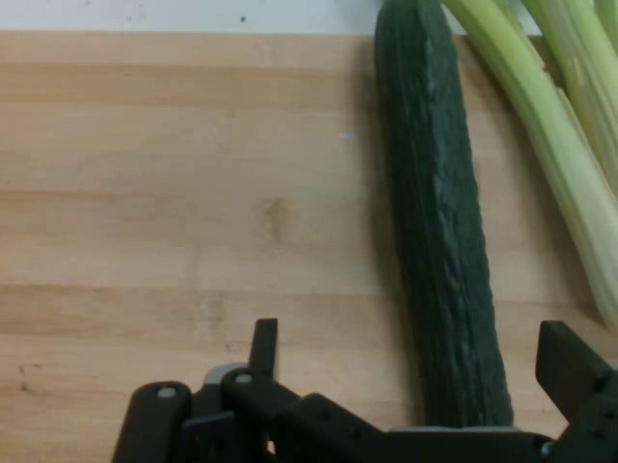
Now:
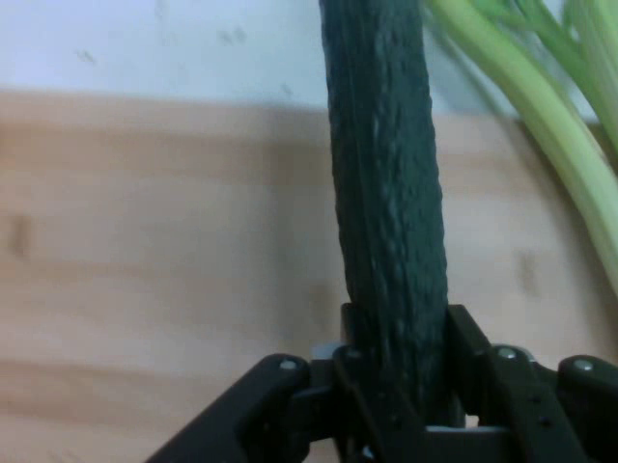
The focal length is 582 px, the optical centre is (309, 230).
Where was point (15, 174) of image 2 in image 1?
out of view
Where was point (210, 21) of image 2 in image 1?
out of view
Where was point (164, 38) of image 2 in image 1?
out of view
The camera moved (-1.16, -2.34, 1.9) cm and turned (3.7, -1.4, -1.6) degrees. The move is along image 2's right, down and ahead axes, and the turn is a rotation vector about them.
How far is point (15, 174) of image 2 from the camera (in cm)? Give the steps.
Match in image 1: out of view, so can't triangulate
Depth by eye ≈ 30.3 cm
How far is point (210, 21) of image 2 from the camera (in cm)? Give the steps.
Match in image 1: out of view, so can't triangulate
Depth by eye ≈ 33.3 cm
